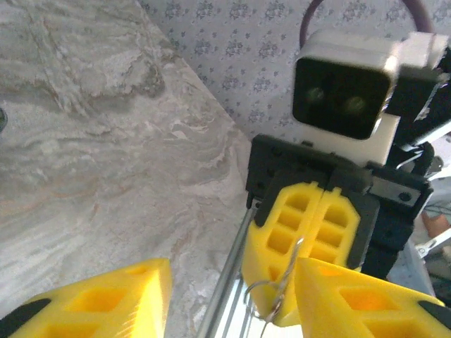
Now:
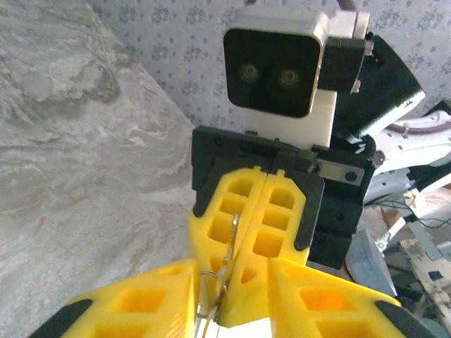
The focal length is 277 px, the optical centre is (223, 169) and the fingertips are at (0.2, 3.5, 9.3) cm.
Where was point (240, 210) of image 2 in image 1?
[297, 223]
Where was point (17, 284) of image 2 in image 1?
[76, 263]
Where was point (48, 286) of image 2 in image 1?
[100, 267]
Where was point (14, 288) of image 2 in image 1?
[73, 266]
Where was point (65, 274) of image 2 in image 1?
[115, 257]
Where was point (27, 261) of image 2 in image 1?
[83, 243]
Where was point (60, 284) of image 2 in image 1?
[110, 266]
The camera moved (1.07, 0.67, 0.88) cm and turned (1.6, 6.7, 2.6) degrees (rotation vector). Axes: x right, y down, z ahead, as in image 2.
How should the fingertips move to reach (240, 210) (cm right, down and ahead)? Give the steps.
Match in image 1: (297, 223)
Lens distortion: small
With the camera's turn undone = (297, 223) rotated by (-1.6, -6.7, -2.6) degrees = (266, 227)
Parallax in x = 266 - 240 = 26 px
Pixels from centre = 266 - 223 = 43 px
Depth = (focal length * move right - pixels from centre * move ahead) / parallax = (277 * 1.07 - 43 * 0.88) / 26 = (296.39 - 37.84) / 26 = 258.55 / 26 = 9.9 cm
Right of the camera = (x - centre x) * depth / focal length = (240 - 223) * 9.9 / 277 = 0.6 cm
Down from the camera = (y - centre y) * depth / focal length = (210 - 169) * 9.9 / 277 = 1.5 cm
Offset = (right, down, depth) - fingertips = (0.6, 1.5, 9.9) - (0.2, 3.5, 9.3) = (0.4, -2.0, 0.6) cm
Between the fingers? maybe
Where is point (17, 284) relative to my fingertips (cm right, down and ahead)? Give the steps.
Match in image 1: (76, 263)
Lens distortion: small
With the camera's turn undone = (76, 263) rotated by (-1.6, -6.7, -2.6) degrees = (35, 287)
Parallax in x = 35 - 17 = 18 px
Pixels from centre = 35 - 223 = -188 px
Depth = (focal length * move right - pixels from centre * move ahead) / parallax = (277 * 1.07 - (-188) * 0.88) / 18 = (296.39 - (-165.44)) / 18 = 461.83 / 18 = 25.7 cm
Right of the camera: about -19.5 cm
Down from the camera: about 10.8 cm
Offset = (right, down, depth) - fingertips = (-19.5, 10.8, 25.7) - (0.2, 3.5, 9.3) = (-19.7, 7.3, 16.4) cm
Between the fingers? no
